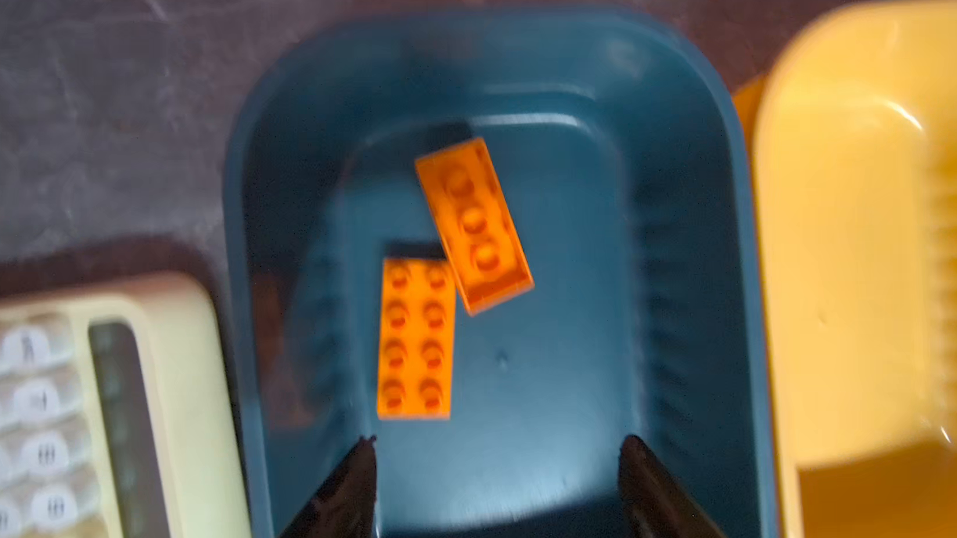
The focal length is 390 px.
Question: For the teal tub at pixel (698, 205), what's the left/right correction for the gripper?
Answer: 75 millimeters right

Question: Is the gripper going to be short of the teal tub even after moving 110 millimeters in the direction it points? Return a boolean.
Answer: False

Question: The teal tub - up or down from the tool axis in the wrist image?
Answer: Up

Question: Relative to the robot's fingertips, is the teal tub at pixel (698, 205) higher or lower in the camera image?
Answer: Higher

